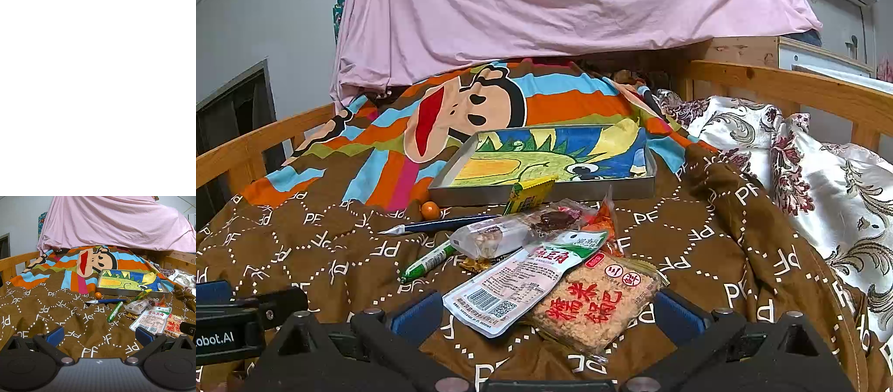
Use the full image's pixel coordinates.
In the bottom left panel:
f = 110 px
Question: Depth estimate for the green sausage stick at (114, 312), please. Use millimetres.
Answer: Depth: 345 millimetres.

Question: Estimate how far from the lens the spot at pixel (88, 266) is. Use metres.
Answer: The depth is 0.670 metres.

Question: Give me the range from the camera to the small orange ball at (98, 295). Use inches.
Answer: 18.1 inches or so.

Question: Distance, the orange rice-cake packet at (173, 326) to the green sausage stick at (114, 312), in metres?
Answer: They're about 0.189 metres apart.

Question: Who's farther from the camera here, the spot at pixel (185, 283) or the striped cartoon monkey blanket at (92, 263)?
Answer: Probably the striped cartoon monkey blanket at (92, 263).

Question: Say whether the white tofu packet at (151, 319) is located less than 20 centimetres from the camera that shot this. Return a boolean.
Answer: false

